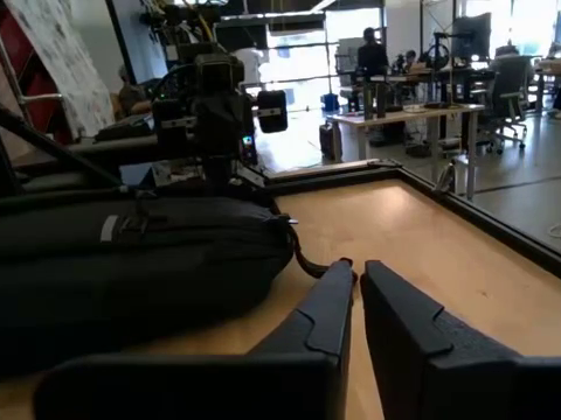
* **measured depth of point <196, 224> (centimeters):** 38
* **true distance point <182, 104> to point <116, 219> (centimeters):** 21
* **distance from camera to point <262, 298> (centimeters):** 40
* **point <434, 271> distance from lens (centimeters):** 43
